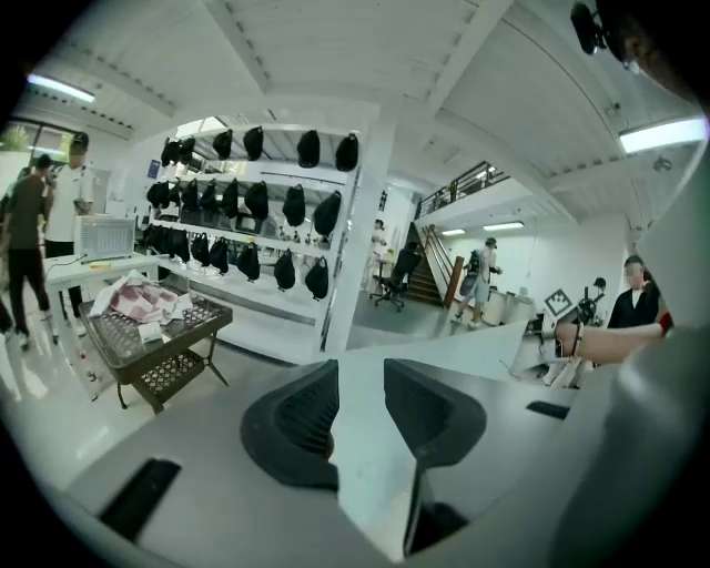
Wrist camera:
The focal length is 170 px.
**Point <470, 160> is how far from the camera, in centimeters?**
About 421.1 centimeters.

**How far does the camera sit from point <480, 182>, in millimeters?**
About 3271 millimeters.

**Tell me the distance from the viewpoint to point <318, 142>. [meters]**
About 0.882 meters.

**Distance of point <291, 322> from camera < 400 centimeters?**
Yep.

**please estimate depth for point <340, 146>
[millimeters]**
About 864 millimeters.

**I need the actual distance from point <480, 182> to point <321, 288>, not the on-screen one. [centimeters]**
About 472.7 centimeters.

